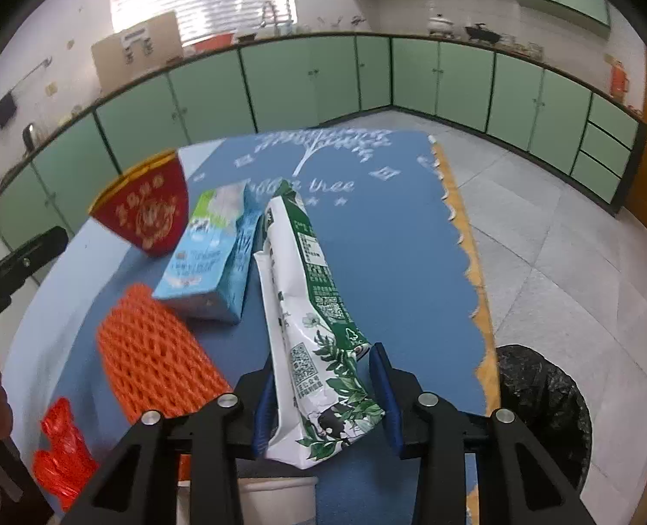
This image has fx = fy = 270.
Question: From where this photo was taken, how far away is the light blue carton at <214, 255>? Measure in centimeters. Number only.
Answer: 16.2

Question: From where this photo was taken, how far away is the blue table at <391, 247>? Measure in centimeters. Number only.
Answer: 19.2

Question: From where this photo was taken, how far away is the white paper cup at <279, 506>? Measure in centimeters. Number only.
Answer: 6.1

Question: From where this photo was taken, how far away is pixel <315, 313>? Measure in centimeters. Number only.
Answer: 10.2

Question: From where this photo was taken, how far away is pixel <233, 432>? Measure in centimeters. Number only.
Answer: 6.1

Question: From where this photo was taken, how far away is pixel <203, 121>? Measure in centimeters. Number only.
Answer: 127.8

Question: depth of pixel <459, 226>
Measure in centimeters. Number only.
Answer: 21.4

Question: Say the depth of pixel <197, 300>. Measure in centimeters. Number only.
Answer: 14.0

